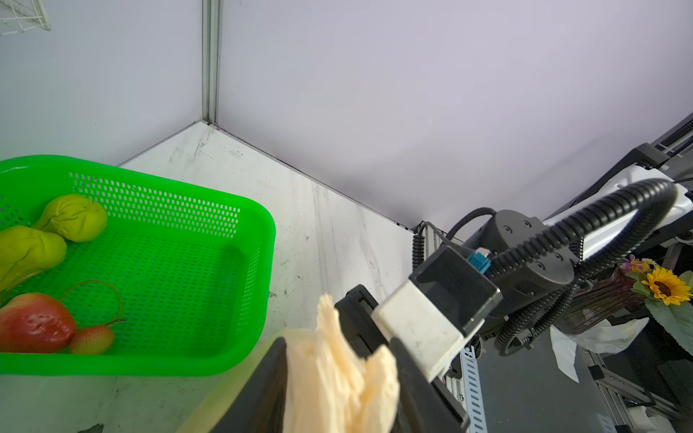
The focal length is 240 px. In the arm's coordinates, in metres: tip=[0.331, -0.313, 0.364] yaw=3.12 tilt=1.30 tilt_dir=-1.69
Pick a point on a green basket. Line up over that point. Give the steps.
Green basket: at (184, 248)
Going straight down, the gripper lands at: (338, 354)
Error right in the image ≈ -0.179 m
Error up in the image ≈ 0.251 m
Image right, in the arm's axes = (cos(yaw), sin(yaw)) = (cos(3.12), sin(3.12)) = (-1.000, 0.022)
Image up, in the arm's axes = (-sin(yaw), cos(yaw)) = (-0.022, -1.000)
Move = error right × image right + error up × image up = -0.179 × (-1.000, 0.022) + 0.251 × (-0.022, -1.000) = (0.173, -0.255) m
New position = tip + move = (0.331, -0.313) + (0.173, -0.255) = (0.504, -0.568) m
Distance to move = √(0.173² + (-0.255)²) = 0.308 m
Lined up before the move (within 0.02 m)? 0.308 ≥ 0.02, so no
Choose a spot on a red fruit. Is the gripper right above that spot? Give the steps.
Red fruit: at (92, 340)
Going straight down, the gripper lands at: (338, 354)
Error right in the image ≈ -0.210 m
Error up in the image ≈ 0.085 m
Image right, in the arm's axes = (cos(yaw), sin(yaw)) = (cos(3.12), sin(3.12)) = (-1.000, 0.022)
Image up, in the arm's axes = (-sin(yaw), cos(yaw)) = (-0.022, -1.000)
Move = error right × image right + error up × image up = -0.210 × (-1.000, 0.022) + 0.085 × (-0.022, -1.000) = (0.208, -0.090) m
New position = tip + move = (0.331, -0.313) + (0.208, -0.090) = (0.539, -0.403) m
Distance to move = √(0.208² + (-0.090)²) = 0.227 m
Lined up (within 0.02 m)? 0.227 ≥ 0.02, so no
